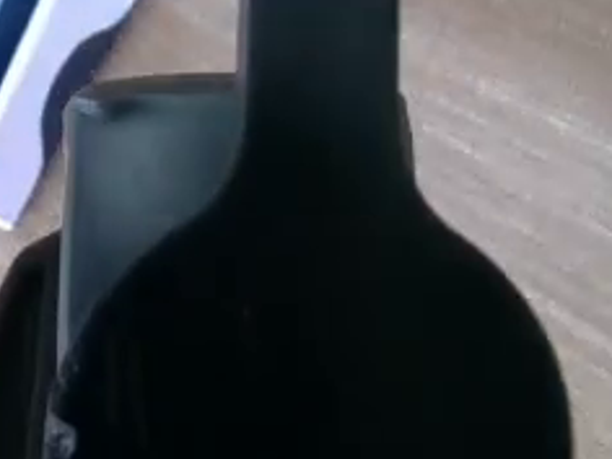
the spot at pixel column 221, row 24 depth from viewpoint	30 centimeters
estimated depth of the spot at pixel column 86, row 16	26 centimeters
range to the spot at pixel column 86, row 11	26 centimeters
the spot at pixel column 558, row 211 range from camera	29 centimeters
